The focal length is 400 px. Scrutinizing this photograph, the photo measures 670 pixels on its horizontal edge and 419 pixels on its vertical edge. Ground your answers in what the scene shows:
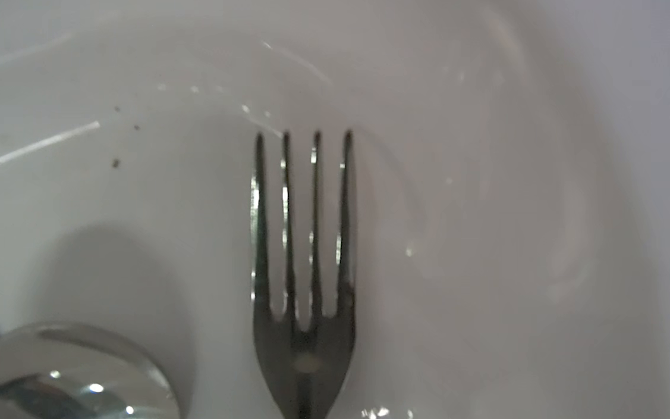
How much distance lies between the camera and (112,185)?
0.080m

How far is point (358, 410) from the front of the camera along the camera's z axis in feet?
0.321

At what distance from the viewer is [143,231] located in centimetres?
8.2

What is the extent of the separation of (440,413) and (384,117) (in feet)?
0.231

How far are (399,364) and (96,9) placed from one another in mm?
96

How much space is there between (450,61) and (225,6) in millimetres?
47

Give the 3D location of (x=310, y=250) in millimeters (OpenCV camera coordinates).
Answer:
(-6, 9, 89)

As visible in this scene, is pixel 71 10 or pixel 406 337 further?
pixel 406 337

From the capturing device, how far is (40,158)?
7.6 cm

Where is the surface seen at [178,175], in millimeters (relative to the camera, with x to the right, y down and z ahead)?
(-33, -6, 82)

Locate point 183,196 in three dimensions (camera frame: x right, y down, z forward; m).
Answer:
(-0.032, -0.002, 0.083)

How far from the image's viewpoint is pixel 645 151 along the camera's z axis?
99 millimetres

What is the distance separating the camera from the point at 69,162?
77mm

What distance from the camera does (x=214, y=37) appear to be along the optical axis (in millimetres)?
79

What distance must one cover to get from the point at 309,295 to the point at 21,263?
6.2 cm

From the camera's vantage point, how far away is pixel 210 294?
0.087 m

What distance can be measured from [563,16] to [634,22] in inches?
0.64

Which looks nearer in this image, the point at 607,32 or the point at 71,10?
the point at 71,10

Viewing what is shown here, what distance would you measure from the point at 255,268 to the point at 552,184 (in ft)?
0.229

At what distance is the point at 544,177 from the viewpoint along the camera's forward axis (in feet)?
0.314
